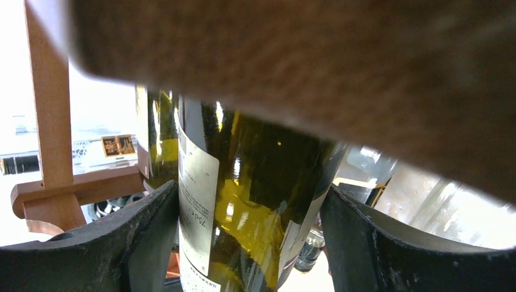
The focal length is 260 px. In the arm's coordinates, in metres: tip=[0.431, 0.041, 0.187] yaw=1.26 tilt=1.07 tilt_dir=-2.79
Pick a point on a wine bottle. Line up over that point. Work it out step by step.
Wine bottle: at (368, 167)
Going straight down, the gripper lands at: (347, 164)
Offset right in the image ~ 0.015 m
Offset up in the image ~ -0.001 m
Image right, in the arm's axes = (cos(yaw), sin(yaw)) = (cos(1.26), sin(1.26)) = (0.306, 0.952)
Image up, in the arm's axes = (-sin(yaw), cos(yaw)) = (-0.952, 0.306)
Move = offset right * image right + offset up * image up = 0.015 * (0.306, 0.952) + (-0.001) * (-0.952, 0.306) = (0.006, 0.014) m
Target = tip + move = (0.431, 0.041) + (0.006, 0.014) = (0.437, 0.055) m
Length of the move = sqrt(0.006**2 + 0.014**2) = 0.015 m
Lined up before moving (within 0.02 m)? 0.015 < 0.02, so yes
